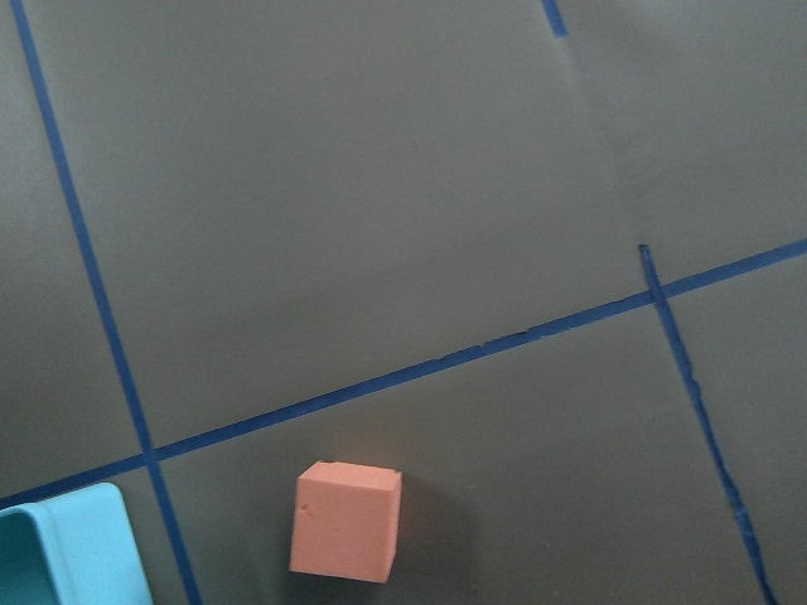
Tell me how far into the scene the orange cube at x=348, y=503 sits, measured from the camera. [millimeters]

About 375 millimeters.

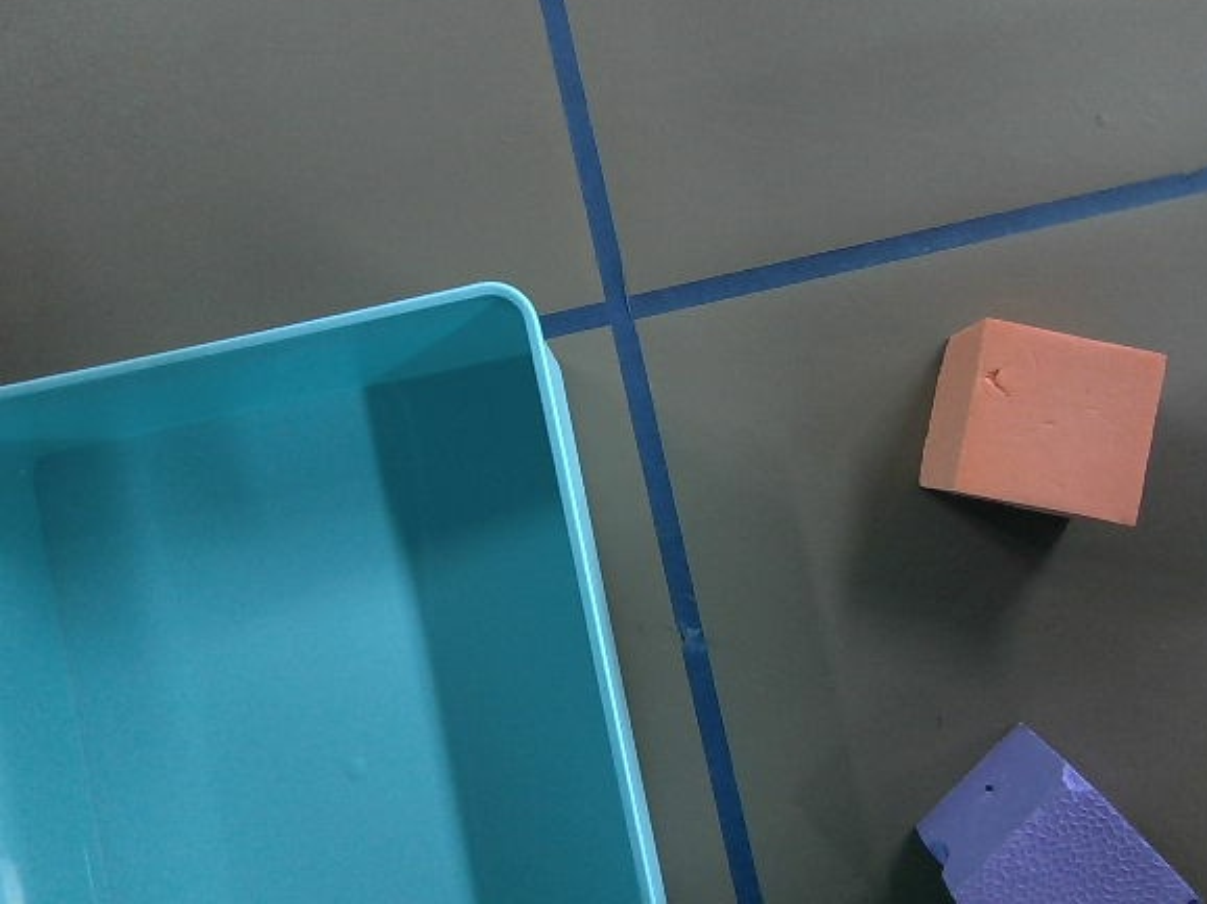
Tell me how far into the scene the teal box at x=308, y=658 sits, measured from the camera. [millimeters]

About 389 millimeters.

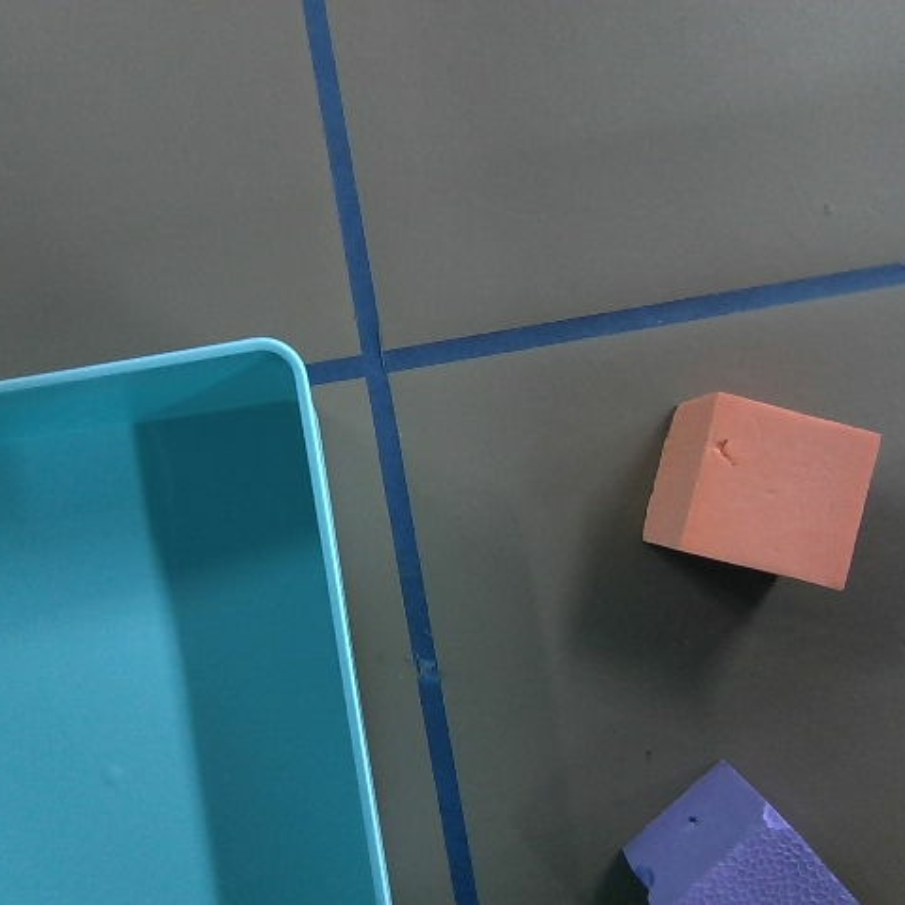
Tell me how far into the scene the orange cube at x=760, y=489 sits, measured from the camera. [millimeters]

About 322 millimeters.

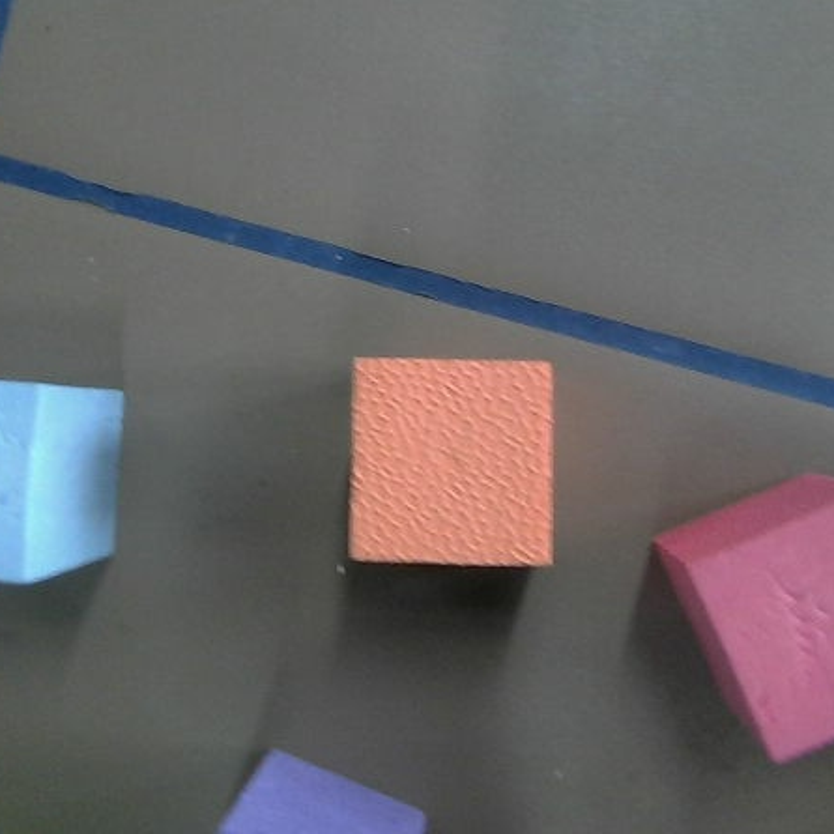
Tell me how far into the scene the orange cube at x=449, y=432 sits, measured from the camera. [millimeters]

About 258 millimeters.

